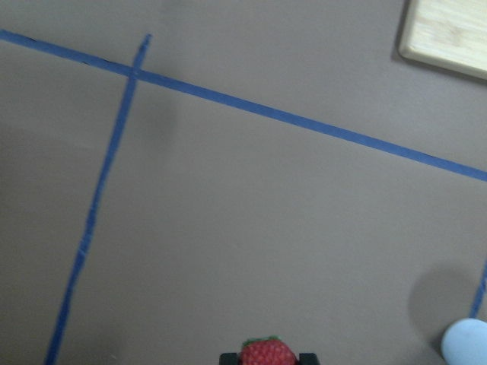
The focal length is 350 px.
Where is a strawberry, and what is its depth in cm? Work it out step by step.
Location: (269, 350)
Opposite edges: (242, 350), (290, 350)
Size in the image = 290 − 242 = 48 px
Physical size ≈ 2.1 cm
Distance from the camera = focal length × physical size / size in the image = 350 × 2.1 / 48 = 15.3 cm
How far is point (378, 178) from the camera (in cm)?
35.6
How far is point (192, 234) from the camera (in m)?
0.349
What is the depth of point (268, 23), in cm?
34.6
